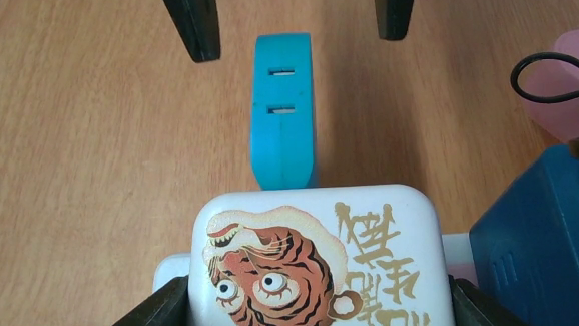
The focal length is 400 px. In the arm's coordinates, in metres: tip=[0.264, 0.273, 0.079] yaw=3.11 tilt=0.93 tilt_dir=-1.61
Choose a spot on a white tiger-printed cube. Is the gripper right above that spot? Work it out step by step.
White tiger-printed cube: pixel (321, 295)
Going straight down, the gripper lands at: (320, 300)
Offset right in the image ≈ 0.000 m
Offset up in the image ≈ -0.001 m
Image right, in the arm's axes = (cos(yaw), sin(yaw)) = (cos(3.11), sin(3.11)) = (-1.000, 0.032)
Image up, in the arm's axes = (-sin(yaw), cos(yaw)) = (-0.032, -1.000)
Move = offset right × image right + offset up × image up = 0.000 × (-1.000, 0.032) + (-0.001) × (-0.032, -1.000) = (0.000, 0.001) m
New position = tip + move = (0.264, 0.273) + (0.000, 0.001) = (0.264, 0.274) m
Length of the move = √(0.000² + 0.001²) = 0.001 m
Lined up (within 0.02 m)? 0.001 < 0.02, so yes
